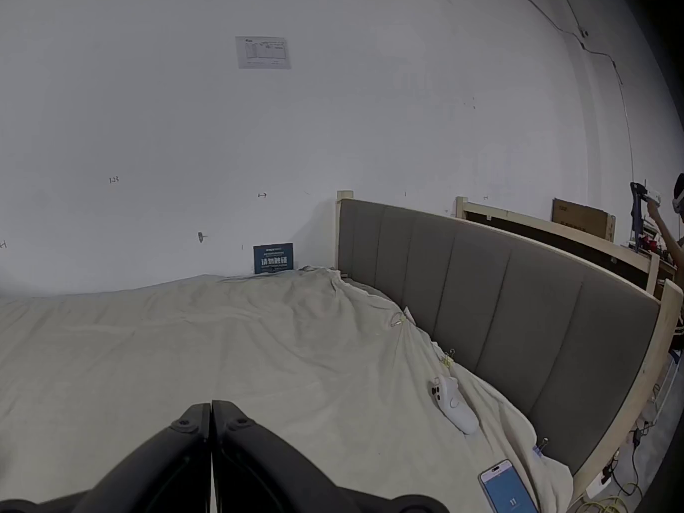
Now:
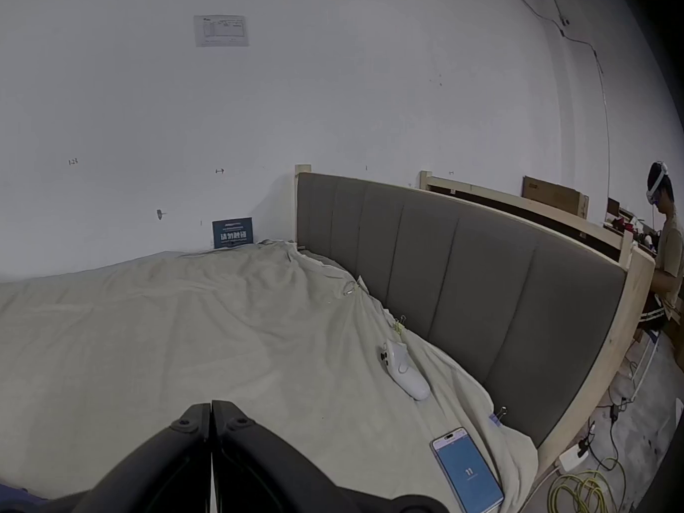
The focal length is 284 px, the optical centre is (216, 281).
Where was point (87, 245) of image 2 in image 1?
[125, 264]
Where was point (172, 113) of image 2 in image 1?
[215, 135]
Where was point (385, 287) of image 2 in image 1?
[434, 320]
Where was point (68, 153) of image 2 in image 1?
[109, 171]
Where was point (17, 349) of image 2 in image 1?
[54, 369]
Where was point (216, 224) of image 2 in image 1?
[257, 249]
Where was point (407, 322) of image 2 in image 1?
[456, 356]
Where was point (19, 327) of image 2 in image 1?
[55, 346]
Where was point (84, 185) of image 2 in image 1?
[124, 203]
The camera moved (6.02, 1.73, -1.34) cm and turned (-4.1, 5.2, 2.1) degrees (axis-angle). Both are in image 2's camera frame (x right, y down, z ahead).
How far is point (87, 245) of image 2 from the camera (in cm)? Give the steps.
Same point in image 1: (125, 264)
Lens distortion: too large to triangulate
Depth ≈ 116.1 cm
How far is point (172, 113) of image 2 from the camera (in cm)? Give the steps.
Same point in image 1: (215, 135)
Lens distortion: too large to triangulate
Depth ≈ 101.1 cm
